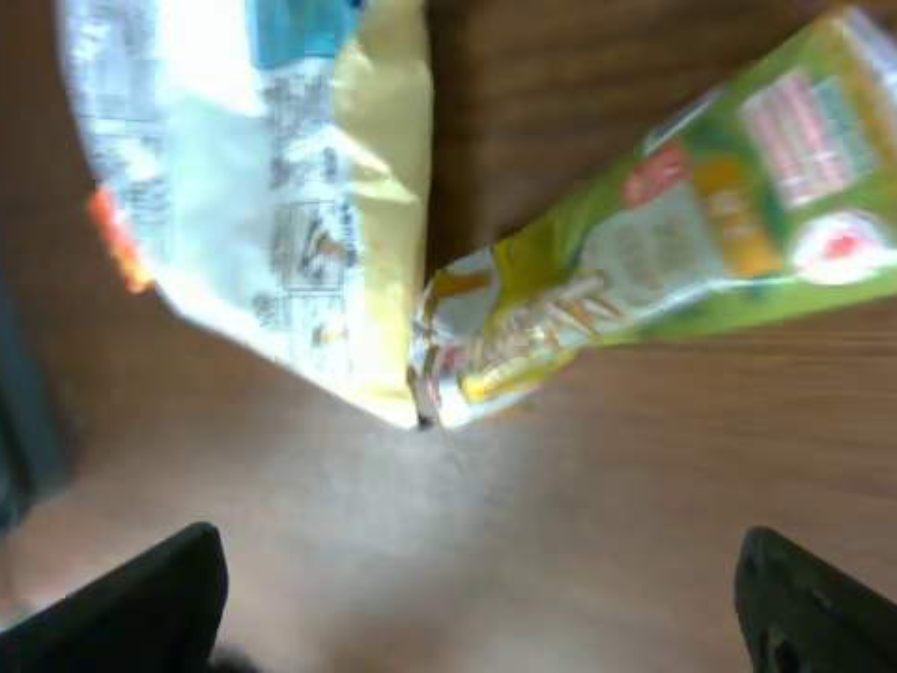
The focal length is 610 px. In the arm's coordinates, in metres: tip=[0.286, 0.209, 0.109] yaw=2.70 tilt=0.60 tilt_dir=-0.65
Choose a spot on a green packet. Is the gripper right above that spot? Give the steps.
Green packet: at (776, 214)
Spot straight below the gripper: (688, 355)
Offset right in the image: about 0.025 m
Offset up in the image: about 0.050 m
Image right, in the arm's axes = (cos(yaw), sin(yaw)) = (cos(2.70), sin(2.70)) = (-0.904, 0.427)
Image up, in the arm's axes = (-sin(yaw), cos(yaw)) = (-0.427, -0.904)
Move = offset right * image right + offset up * image up = 0.025 * (-0.904, 0.427) + 0.050 * (-0.427, -0.904) = (-0.044, -0.035) m
Target = tip + move = (0.286, 0.209) + (-0.044, -0.035) = (0.242, 0.174) m
Distance to move = sqrt((-0.044)^2 + (-0.035)^2) = 0.056 m
Lined up (within 0.02 m)? 0.056 >= 0.02, so no
